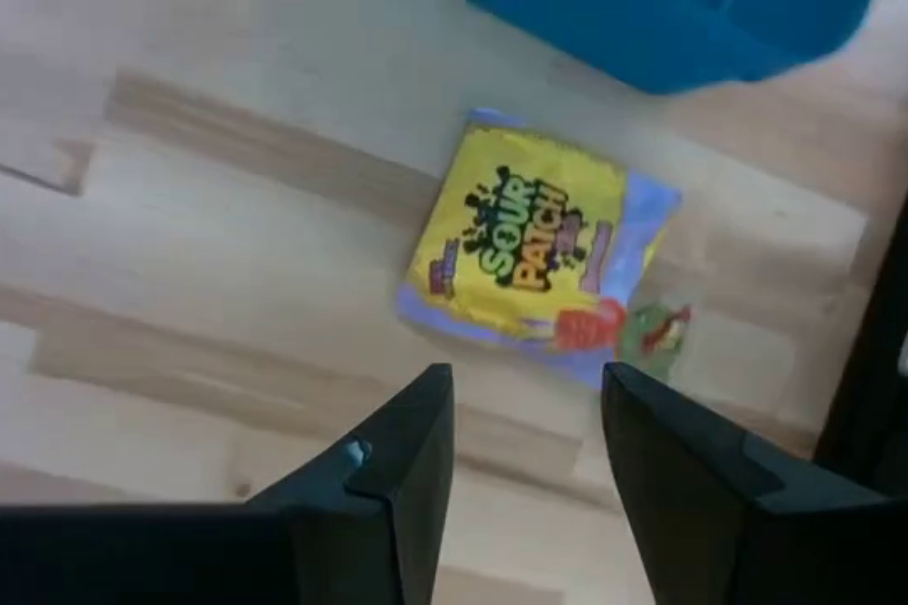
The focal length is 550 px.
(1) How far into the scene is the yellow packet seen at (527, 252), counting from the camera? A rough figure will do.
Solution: In camera coordinates, the yellow packet seen at (527, 252) has a depth of 18 centimeters.
